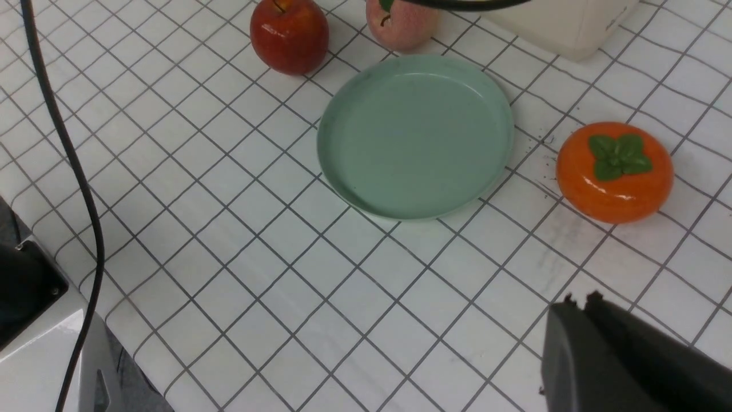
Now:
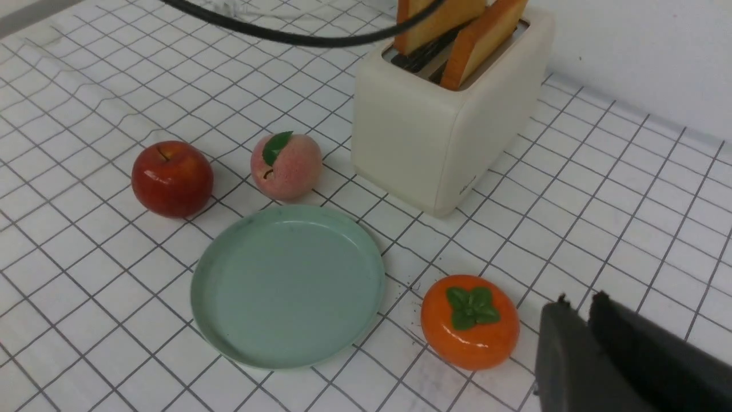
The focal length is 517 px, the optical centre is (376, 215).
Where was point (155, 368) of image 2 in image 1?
[291, 218]
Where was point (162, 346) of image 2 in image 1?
[295, 198]
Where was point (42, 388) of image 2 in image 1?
[195, 234]
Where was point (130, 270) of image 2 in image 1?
[259, 128]
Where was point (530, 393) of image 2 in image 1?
[679, 248]
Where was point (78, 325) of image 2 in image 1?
[218, 179]
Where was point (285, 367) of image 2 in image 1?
[411, 217]
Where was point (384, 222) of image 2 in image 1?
[512, 69]
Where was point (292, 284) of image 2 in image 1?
[415, 139]
